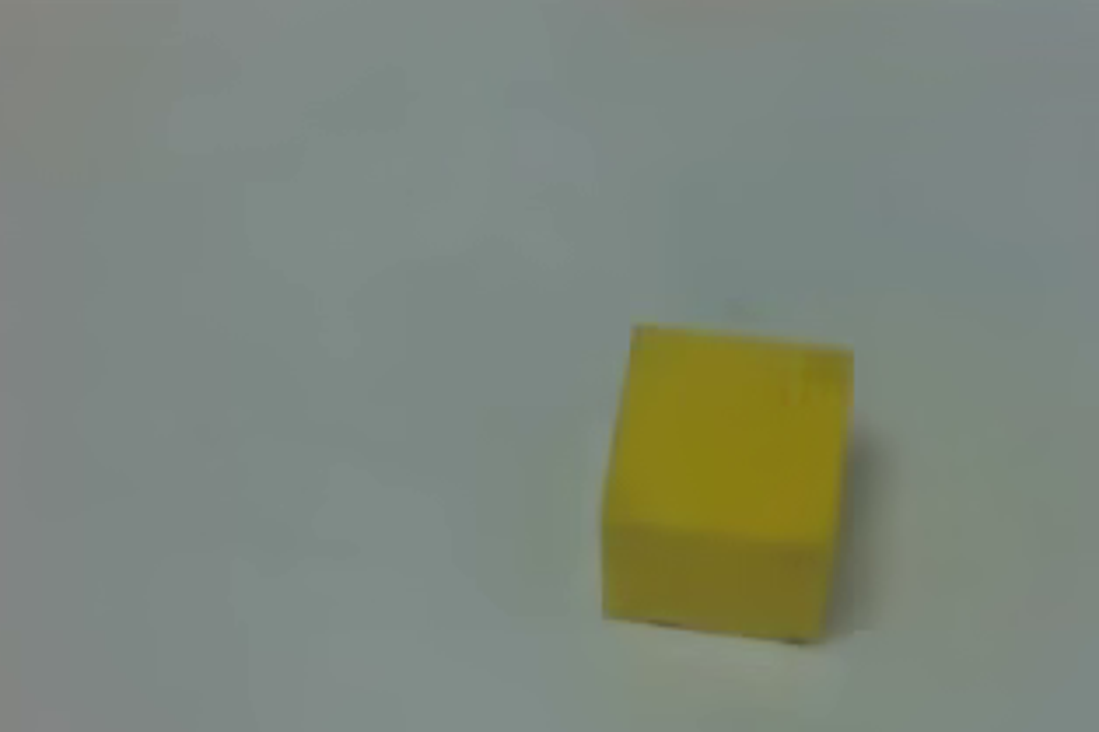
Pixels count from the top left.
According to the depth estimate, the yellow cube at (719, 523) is 35.7 cm from the camera.
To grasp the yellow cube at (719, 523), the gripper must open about 4.0 cm.
